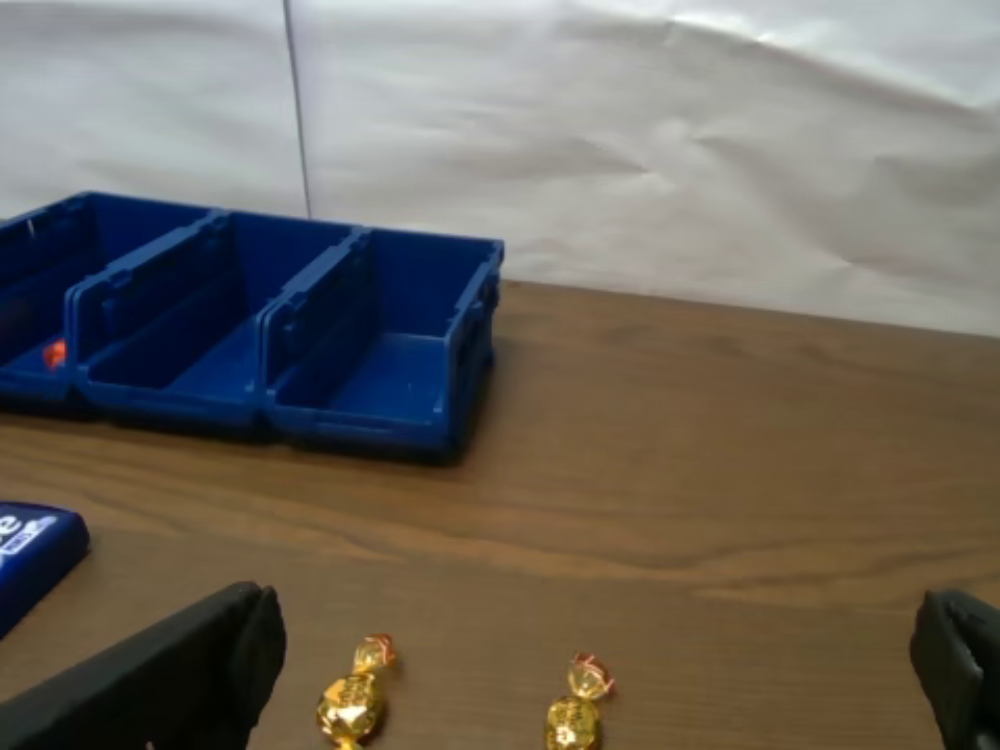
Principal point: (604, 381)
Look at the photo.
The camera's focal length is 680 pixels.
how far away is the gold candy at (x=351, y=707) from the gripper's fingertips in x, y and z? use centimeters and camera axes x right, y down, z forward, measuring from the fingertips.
-9.2, 8.7, 14.6
